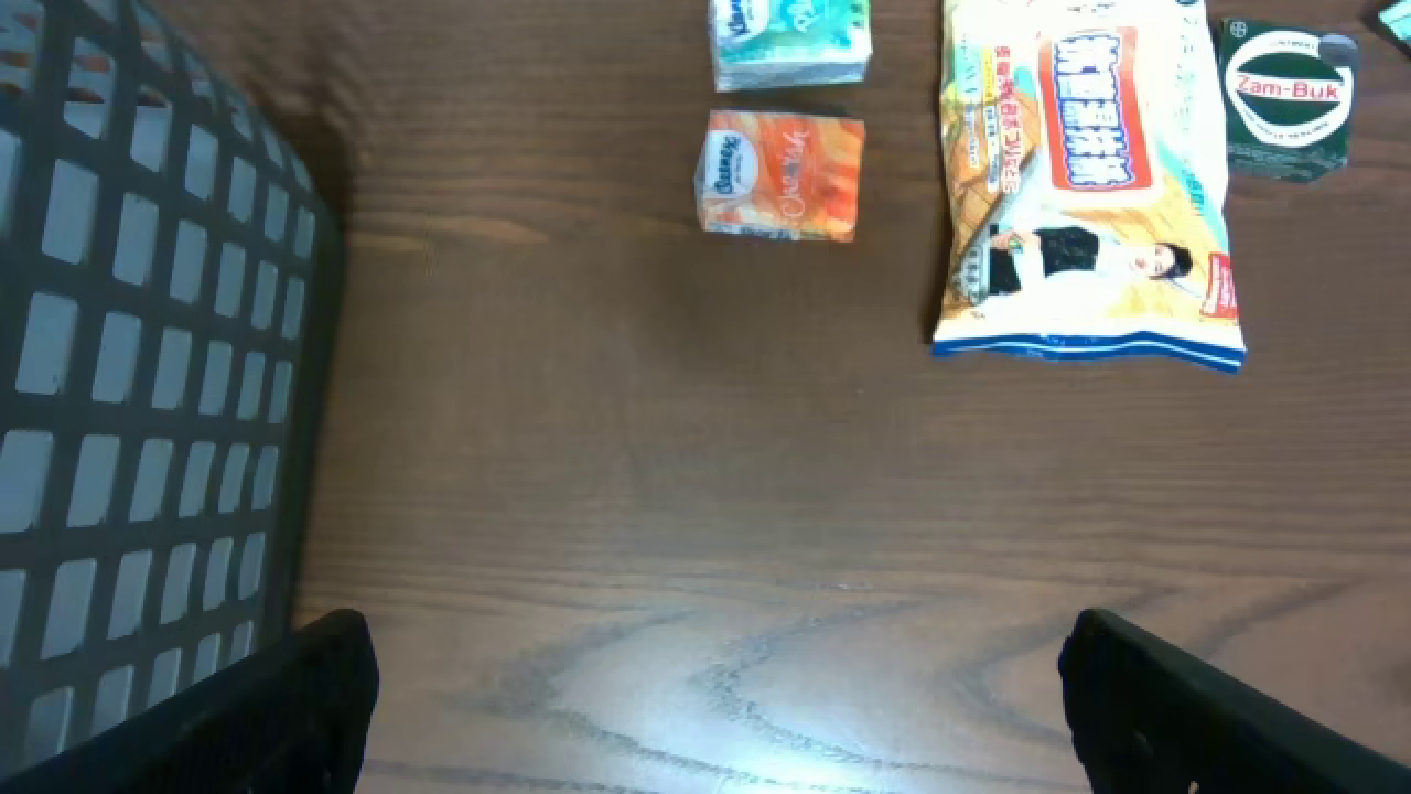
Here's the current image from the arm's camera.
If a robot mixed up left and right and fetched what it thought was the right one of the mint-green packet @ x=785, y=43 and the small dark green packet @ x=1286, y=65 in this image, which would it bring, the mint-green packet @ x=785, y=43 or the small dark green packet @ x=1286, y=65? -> the mint-green packet
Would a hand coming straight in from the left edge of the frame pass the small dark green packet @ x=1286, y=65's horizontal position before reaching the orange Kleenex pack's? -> no
